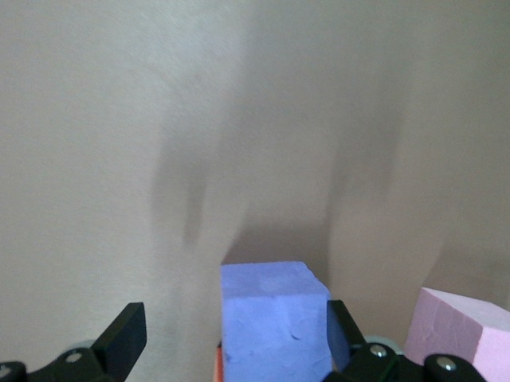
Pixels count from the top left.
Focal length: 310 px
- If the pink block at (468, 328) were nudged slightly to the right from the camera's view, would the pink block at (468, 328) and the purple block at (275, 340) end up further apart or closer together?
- further apart
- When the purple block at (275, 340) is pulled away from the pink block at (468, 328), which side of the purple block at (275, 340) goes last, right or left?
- right
